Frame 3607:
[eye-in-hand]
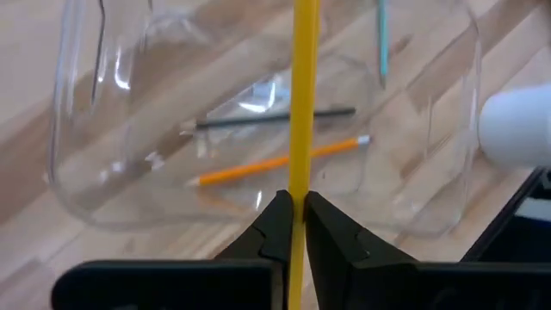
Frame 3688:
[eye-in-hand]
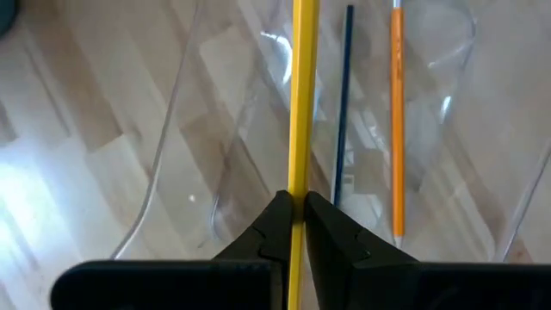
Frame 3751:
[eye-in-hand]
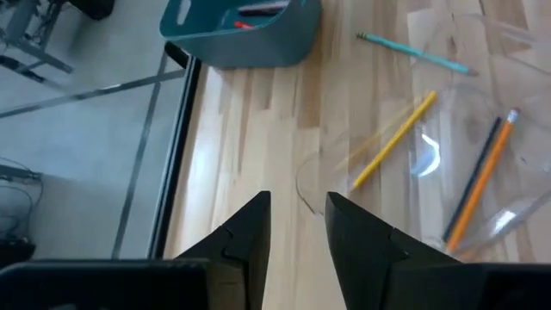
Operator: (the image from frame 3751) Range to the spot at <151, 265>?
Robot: 1.4 inches
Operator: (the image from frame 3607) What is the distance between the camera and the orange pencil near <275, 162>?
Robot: 10.5 inches
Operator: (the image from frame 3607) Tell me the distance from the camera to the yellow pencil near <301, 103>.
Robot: 3.6 inches
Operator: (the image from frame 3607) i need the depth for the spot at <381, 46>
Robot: 12.1 inches
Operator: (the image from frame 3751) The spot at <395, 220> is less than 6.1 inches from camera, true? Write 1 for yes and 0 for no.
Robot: 0
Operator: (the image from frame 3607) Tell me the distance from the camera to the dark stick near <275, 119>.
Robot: 10.5 inches
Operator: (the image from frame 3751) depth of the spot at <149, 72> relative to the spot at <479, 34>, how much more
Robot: 78.5 inches
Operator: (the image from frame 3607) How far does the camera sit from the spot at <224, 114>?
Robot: 9.9 inches
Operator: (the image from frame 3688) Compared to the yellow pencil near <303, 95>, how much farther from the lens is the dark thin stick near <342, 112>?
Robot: 4.7 inches
